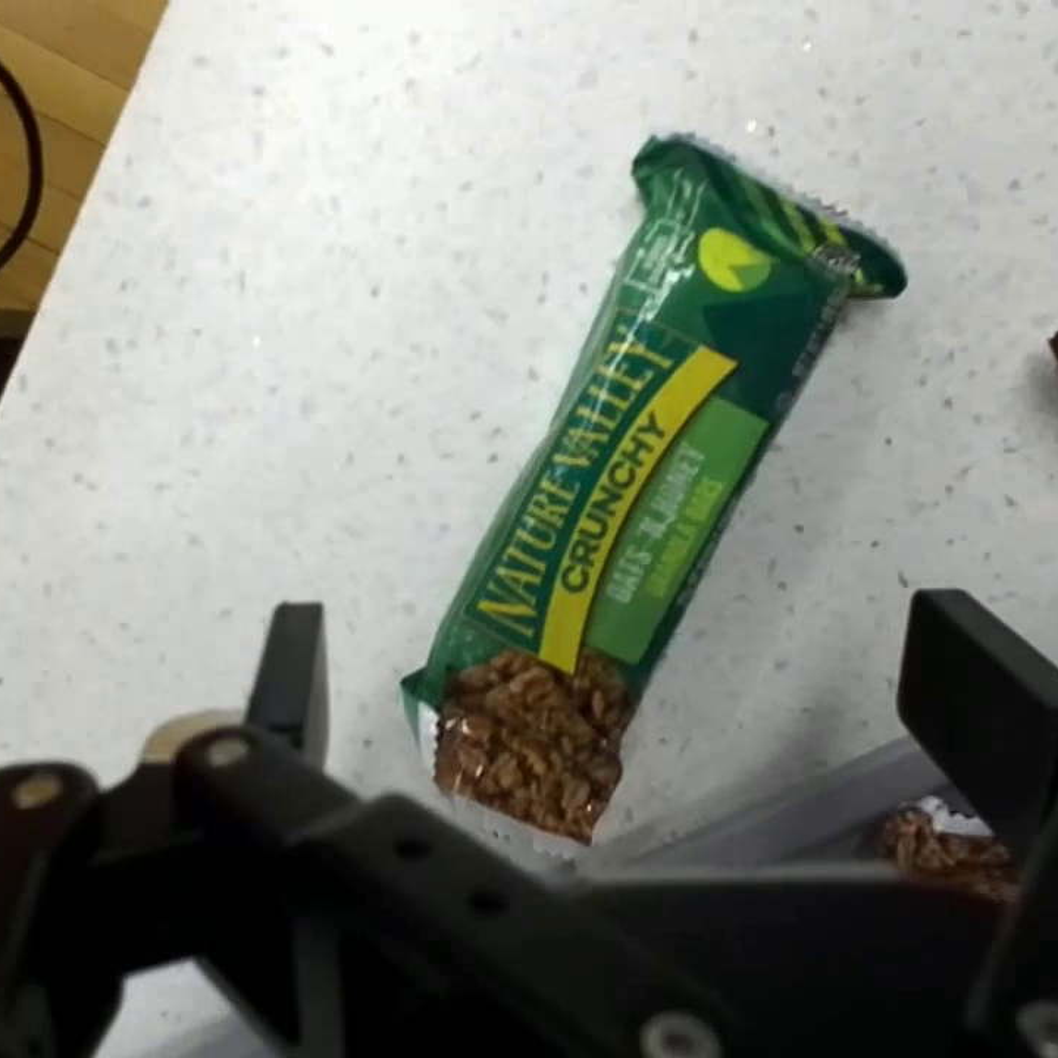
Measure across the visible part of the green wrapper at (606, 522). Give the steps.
Real size ≈ 13.2 cm
Opposite edges: (459, 796), (784, 195)
Size in pixels = sqrt((784 - 459)^2 + (796 - 195)^2) = 683 px
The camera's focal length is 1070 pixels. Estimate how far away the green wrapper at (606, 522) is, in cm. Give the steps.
Distance = focal length * real size / size in pixels = 1070 * 13.2 / 683 = 20.7 cm
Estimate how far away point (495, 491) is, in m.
0.229
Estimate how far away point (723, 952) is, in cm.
8.5
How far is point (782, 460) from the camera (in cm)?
22.2
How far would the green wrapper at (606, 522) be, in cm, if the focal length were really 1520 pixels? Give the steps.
Distance = focal length * real size / size in pixels = 1520 * 13.2 / 683 = 29.4 cm
